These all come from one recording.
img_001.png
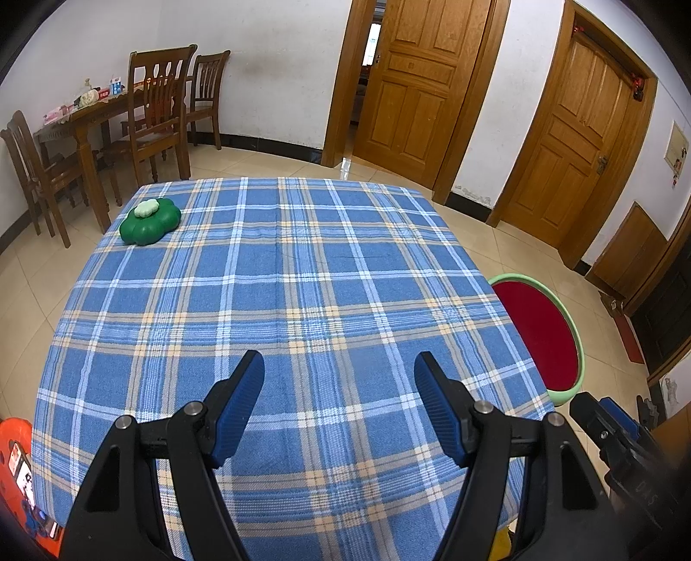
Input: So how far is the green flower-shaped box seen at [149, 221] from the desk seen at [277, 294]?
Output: 0.208 m
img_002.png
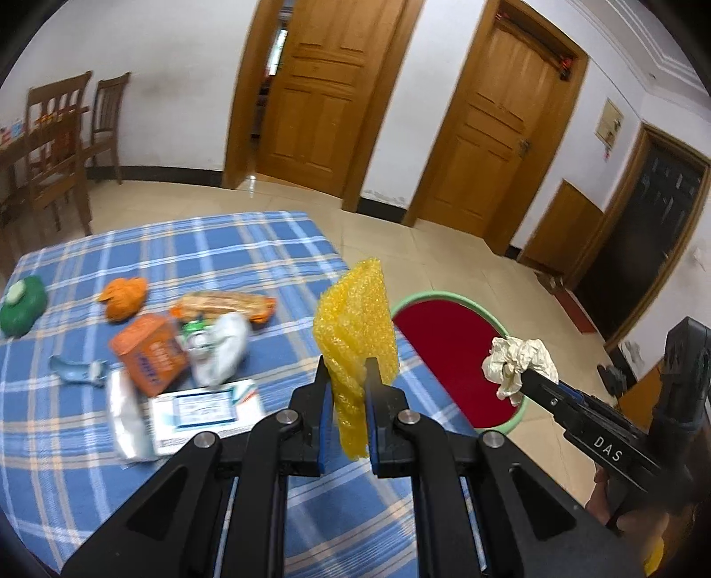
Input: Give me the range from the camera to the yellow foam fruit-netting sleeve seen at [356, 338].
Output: 0.108 m
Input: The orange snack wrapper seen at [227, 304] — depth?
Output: 0.238 m
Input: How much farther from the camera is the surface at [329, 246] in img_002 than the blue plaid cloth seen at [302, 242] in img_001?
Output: 0.078 m
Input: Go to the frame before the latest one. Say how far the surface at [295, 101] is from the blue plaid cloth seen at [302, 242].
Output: 1.850 m
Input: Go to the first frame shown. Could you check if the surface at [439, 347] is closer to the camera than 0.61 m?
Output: yes
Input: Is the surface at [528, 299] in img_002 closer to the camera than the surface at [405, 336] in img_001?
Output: no
